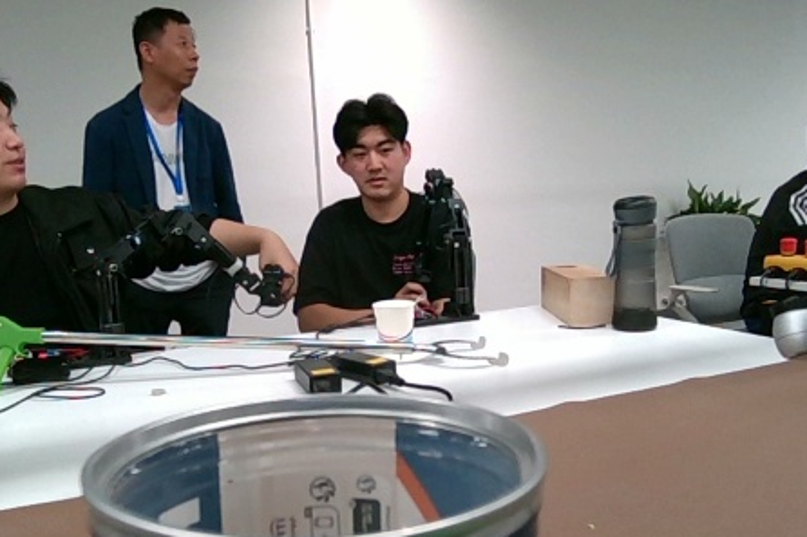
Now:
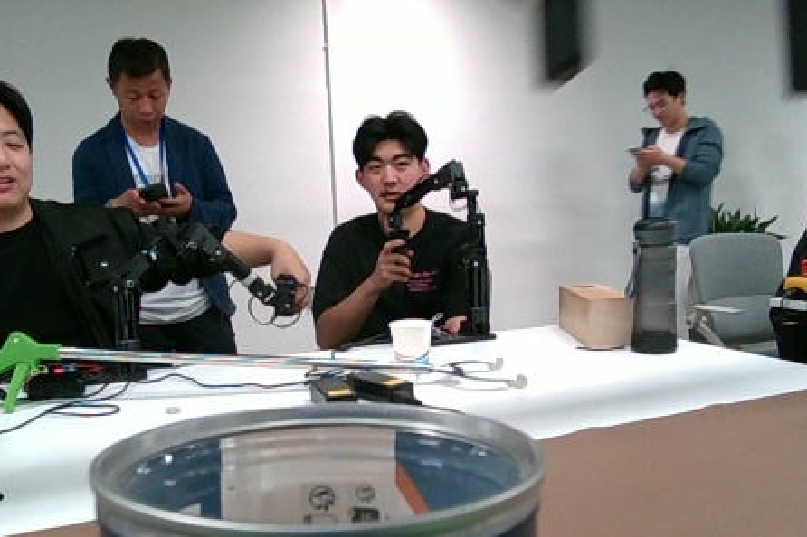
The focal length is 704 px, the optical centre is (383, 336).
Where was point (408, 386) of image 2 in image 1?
[391, 364]
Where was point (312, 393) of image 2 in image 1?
[296, 373]
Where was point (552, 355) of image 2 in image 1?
[534, 333]
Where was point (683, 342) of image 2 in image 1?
[662, 320]
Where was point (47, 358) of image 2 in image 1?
[32, 342]
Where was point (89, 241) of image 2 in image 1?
[75, 227]
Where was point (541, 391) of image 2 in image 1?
[523, 368]
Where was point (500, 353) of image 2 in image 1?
[483, 332]
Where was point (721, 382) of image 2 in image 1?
[697, 357]
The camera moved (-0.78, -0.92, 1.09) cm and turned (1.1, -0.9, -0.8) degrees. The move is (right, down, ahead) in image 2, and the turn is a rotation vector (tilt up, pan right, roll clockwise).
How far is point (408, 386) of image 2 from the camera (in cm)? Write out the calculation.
Match in image 1: (391, 364)
Lens distortion: small
Corrected for the turn = (391, 364) rotated by (-1.1, 0.9, 0.8) degrees = (402, 378)
Disparity in y = 378 - 386 = -8 px, too small to triangulate
Depth ~ 97.9 cm
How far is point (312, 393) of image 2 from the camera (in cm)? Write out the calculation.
Match in image 1: (296, 373)
Lens distortion: small
Corrected for the turn = (296, 373) rotated by (-1.1, 0.9, 0.8) degrees = (307, 385)
Disparity in y = 385 - 393 = -8 px, too small to triangulate
Depth ~ 101.0 cm
